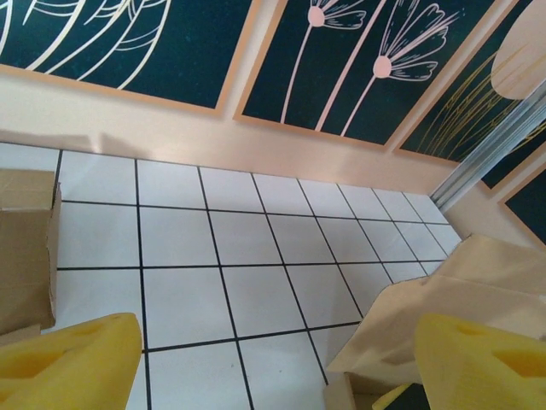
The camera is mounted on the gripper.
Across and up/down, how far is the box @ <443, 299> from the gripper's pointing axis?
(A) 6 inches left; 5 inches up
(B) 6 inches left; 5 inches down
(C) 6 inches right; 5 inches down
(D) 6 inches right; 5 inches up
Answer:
C
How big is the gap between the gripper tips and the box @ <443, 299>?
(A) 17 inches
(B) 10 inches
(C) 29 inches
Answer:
B
